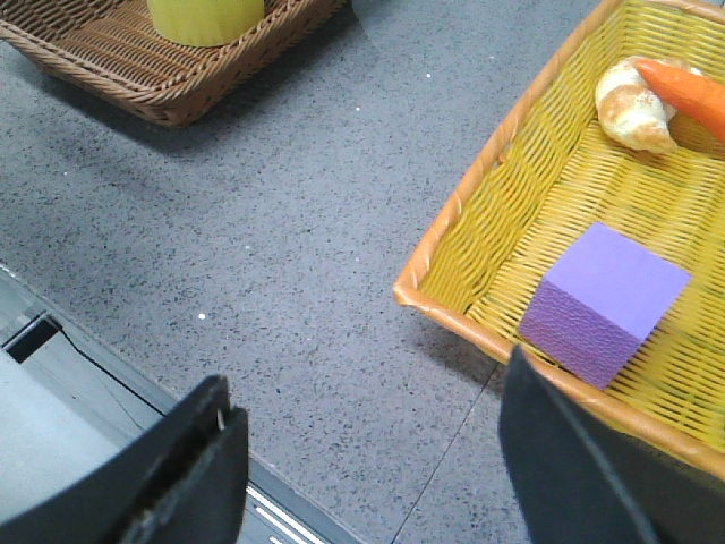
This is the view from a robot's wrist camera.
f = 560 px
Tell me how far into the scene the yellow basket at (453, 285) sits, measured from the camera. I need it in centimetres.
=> 34.5 cm
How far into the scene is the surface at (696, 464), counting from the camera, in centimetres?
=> 25.8 cm
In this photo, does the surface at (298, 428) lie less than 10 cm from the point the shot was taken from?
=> no
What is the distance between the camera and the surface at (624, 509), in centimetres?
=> 6.6 cm
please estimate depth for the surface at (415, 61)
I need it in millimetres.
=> 550 mm
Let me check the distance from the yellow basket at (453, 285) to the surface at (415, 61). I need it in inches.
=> 11.5 in
